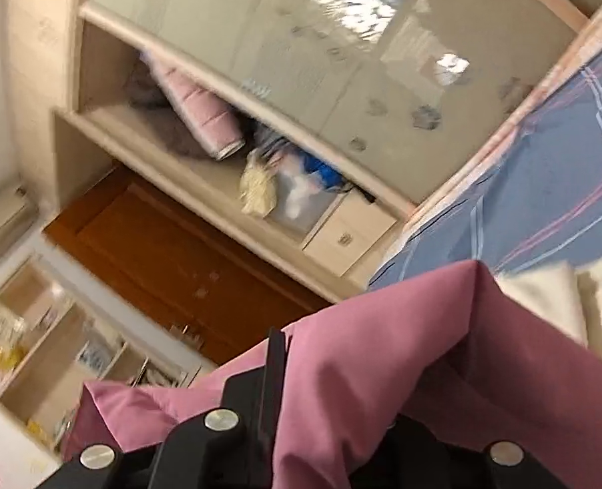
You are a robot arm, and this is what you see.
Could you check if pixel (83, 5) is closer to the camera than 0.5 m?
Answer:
no
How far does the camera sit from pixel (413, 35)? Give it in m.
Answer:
about 0.92 m
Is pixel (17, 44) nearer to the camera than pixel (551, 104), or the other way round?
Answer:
pixel (551, 104)
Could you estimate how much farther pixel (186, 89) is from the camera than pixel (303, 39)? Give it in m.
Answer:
about 0.34 m
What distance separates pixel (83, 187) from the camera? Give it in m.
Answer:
about 2.41 m
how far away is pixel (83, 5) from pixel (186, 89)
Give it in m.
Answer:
about 0.56 m
